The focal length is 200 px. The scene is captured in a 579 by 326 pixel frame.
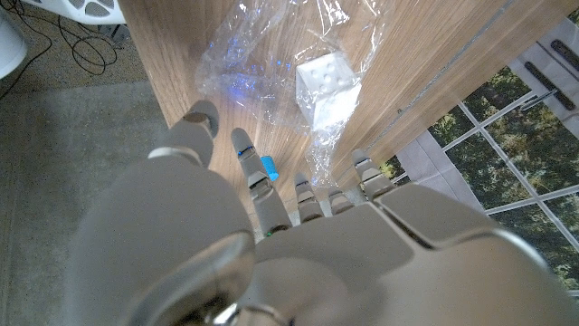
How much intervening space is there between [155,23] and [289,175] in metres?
0.397

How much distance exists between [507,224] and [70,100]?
1.673 metres

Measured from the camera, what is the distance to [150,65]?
16.5 cm

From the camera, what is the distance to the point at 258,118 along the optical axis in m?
0.274

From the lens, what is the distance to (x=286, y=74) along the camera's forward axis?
0.755 ft

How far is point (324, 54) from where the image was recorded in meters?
0.227

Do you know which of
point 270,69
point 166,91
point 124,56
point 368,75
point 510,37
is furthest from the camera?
point 124,56

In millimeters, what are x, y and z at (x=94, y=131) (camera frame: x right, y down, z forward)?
(-847, -147, 895)

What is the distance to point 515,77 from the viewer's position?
1.548ft

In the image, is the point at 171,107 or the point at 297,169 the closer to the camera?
the point at 171,107

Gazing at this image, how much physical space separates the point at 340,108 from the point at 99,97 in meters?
1.216

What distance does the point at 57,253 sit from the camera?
0.715m

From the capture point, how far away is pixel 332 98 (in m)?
0.209

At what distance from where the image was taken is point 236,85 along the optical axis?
214 mm

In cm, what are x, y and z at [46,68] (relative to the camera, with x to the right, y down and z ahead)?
(-101.7, -39.0, 86.0)

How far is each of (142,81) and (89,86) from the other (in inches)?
8.88

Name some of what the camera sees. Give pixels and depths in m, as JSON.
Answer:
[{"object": "box", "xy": [327, 88], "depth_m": 0.208}]

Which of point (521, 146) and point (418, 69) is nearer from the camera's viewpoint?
point (418, 69)
